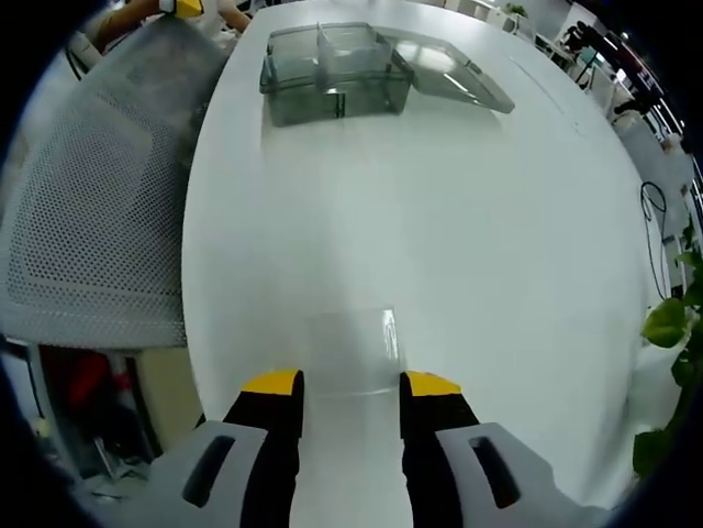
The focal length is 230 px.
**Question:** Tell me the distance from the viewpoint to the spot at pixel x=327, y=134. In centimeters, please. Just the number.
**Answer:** 16.2

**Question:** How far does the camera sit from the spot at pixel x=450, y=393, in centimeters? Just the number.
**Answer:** 7.7

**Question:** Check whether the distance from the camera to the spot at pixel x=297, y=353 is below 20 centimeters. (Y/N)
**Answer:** Y

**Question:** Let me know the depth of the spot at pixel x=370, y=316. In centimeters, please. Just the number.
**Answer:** 13.0

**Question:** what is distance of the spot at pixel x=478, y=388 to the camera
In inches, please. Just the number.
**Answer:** 4.7

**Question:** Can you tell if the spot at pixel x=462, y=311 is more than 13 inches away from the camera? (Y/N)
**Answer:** N

